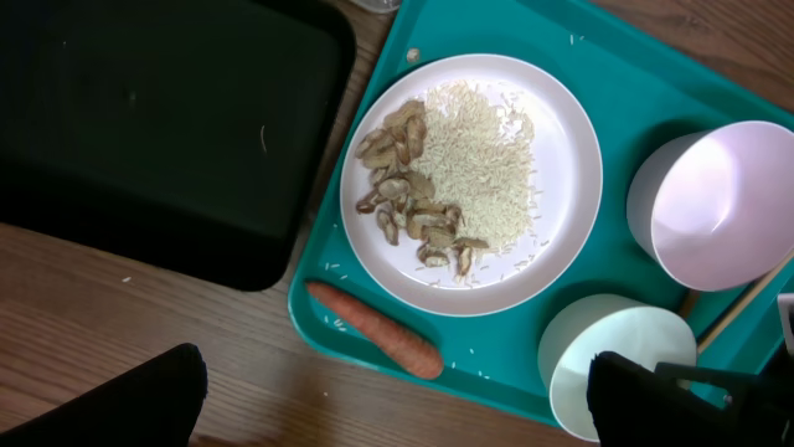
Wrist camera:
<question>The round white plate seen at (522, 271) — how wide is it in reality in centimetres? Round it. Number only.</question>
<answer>19</answer>
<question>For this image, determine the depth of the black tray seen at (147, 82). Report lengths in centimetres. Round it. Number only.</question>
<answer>26</answer>
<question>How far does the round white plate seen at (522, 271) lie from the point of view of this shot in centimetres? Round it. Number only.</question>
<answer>32</answer>
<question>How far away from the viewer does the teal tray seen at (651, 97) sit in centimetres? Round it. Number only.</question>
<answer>29</answer>
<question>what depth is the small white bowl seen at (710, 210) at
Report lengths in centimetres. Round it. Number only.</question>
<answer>32</answer>
